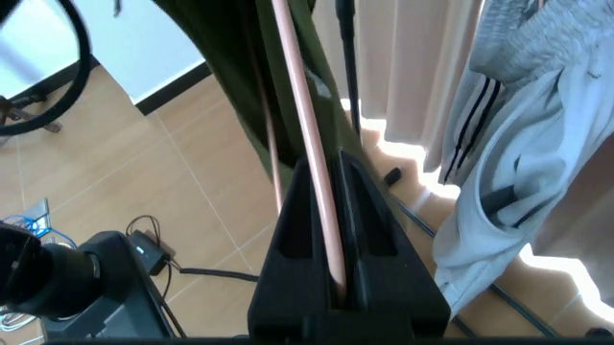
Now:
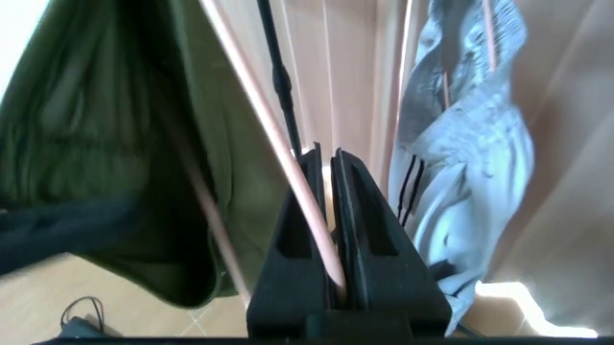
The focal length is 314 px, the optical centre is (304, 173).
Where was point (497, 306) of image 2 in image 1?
[548, 278]
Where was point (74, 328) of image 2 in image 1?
[136, 239]
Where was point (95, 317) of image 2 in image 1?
[153, 233]
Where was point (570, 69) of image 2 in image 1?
out of view
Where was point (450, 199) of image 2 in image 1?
[531, 114]
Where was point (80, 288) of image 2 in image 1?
[141, 208]
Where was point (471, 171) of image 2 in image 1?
[569, 76]
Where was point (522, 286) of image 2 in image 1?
[579, 262]
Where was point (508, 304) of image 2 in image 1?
[562, 277]
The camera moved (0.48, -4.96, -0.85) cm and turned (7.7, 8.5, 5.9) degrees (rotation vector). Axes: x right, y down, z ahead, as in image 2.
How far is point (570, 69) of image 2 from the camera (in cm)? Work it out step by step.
In image 1: out of view, so can't triangulate
Depth by eye ≈ 42.5 cm
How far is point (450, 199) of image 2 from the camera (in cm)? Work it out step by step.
In image 1: (531, 114)
Lens distortion: small
With the camera's turn undone = (531, 114) rotated by (-7.7, -8.5, -5.9) degrees = (459, 142)
Shift in y = 142 − 199 = -57 px
Pixels from centre = 142 − 173 = -31 px
Depth = (focal length × move down − pixels from centre × move ahead) / shift = (314 × (-4.96) − (-31) × (-0.85)) / (-57) = (-1557.44 − 26.35) / (-57) = -1583.79 / (-57) = 27.8 cm
